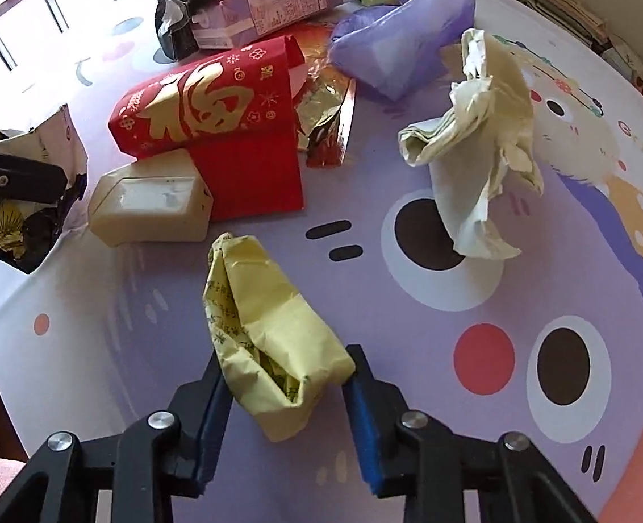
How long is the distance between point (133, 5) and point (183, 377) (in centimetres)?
42.3

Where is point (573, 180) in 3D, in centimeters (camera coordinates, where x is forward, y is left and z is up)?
(19.4, -17.9, 5.5)

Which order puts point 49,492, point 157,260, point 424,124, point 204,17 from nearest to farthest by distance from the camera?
1. point 49,492
2. point 424,124
3. point 157,260
4. point 204,17

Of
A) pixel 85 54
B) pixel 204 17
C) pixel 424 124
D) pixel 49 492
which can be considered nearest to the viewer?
pixel 49 492

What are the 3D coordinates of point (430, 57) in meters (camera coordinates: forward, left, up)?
(0.179, -0.069, 0.122)

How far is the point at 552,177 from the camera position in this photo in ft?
0.632

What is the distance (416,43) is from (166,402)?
223mm

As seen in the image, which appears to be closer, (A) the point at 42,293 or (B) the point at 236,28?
(A) the point at 42,293

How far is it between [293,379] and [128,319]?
0.099 metres

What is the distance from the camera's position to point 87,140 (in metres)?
0.197

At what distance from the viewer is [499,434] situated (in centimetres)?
13.3

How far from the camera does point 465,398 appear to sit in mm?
140

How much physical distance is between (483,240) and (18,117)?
1.245 ft

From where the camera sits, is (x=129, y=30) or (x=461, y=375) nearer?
(x=461, y=375)

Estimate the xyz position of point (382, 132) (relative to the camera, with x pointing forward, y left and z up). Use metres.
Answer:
(0.198, -0.037, 0.076)

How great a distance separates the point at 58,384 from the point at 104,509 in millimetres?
69

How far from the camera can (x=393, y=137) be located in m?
0.197

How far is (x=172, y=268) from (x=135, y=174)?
52 mm

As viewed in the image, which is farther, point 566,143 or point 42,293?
point 566,143

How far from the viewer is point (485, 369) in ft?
0.477

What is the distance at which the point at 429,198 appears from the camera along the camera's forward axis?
0.180 m

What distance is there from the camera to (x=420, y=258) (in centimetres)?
16.6

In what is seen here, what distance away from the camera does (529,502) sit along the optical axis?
0.049m
